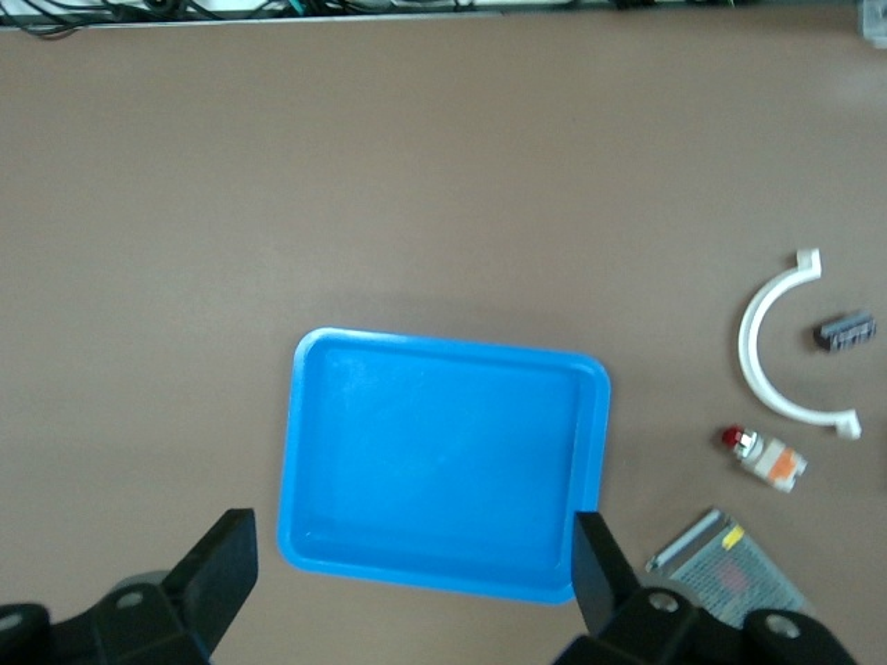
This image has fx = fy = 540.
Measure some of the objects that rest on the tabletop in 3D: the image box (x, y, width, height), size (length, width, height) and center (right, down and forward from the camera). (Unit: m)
small bottle with red cap: [722, 425, 85, 67], [0.084, 0.043, 0.027], [0.334, 0.129, 0.560] m

